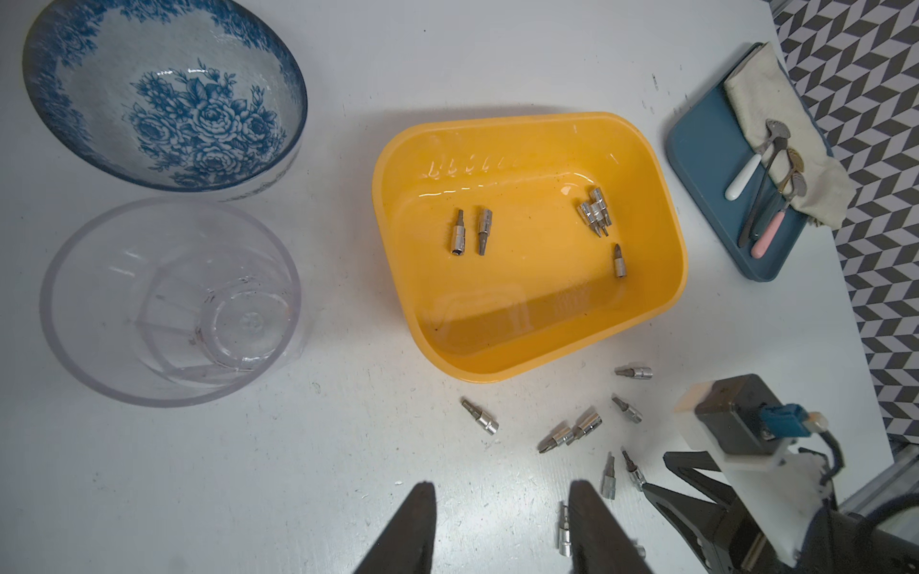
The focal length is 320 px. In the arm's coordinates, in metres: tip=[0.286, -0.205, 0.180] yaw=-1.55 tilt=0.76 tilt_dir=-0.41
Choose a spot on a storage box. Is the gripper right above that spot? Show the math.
Storage box: at (527, 297)
Where the gripper would land: (396, 413)
Gap right in the image ≈ 0.115 m
Gap up in the image ≈ 0.092 m
Image right, in the arm's axes = (cos(yaw), sin(yaw)) = (cos(-1.55), sin(-1.55)) = (0.021, -1.000)
Image up, in the arm's axes = (-sin(yaw), cos(yaw)) = (1.000, 0.021)
Move = gap right × image right + gap up × image up = 0.115 × (0.021, -1.000) + 0.092 × (1.000, 0.021) = (0.094, -0.113) m
Goal = tip + move = (0.286, -0.205) + (0.094, -0.113) = (0.380, -0.318) m
Length of the move = √(0.094² + (-0.113)²) = 0.147 m
Lined up (within 0.02 m)? 0.147 ≥ 0.02, so no
